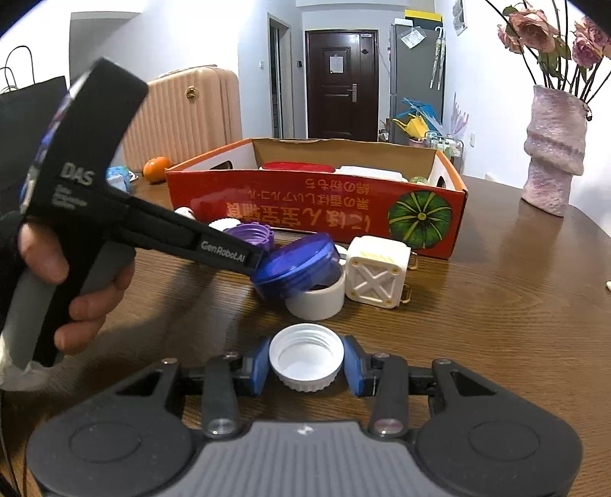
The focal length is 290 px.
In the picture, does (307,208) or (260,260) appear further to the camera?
(307,208)

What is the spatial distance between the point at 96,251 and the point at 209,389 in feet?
0.329

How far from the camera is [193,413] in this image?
0.135m

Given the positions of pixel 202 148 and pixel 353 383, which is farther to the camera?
pixel 202 148

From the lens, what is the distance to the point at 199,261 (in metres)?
0.150

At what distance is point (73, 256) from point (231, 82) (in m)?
0.599

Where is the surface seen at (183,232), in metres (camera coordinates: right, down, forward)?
(-0.064, -0.022, 0.137)

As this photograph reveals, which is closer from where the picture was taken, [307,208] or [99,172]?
[99,172]

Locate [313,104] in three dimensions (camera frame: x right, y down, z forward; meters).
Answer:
(0.118, -2.851, 4.175)

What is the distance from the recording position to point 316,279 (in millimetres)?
182

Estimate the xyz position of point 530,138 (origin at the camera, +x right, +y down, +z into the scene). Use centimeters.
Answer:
(42.6, -25.8, 36.4)

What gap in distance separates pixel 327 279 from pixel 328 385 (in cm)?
7.0

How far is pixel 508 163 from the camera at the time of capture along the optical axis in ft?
3.136

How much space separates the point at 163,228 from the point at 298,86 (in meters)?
4.716

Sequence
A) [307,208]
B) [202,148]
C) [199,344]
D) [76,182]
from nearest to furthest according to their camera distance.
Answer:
1. [76,182]
2. [199,344]
3. [307,208]
4. [202,148]

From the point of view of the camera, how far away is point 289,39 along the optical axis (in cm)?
312.4

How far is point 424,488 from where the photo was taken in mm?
40

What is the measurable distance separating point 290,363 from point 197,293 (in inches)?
4.56

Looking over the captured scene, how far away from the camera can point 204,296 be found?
221 mm

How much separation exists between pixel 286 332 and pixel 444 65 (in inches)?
123.70

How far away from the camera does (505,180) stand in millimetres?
988

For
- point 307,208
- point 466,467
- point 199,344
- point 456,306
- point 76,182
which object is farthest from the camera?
point 307,208

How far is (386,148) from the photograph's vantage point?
0.409m
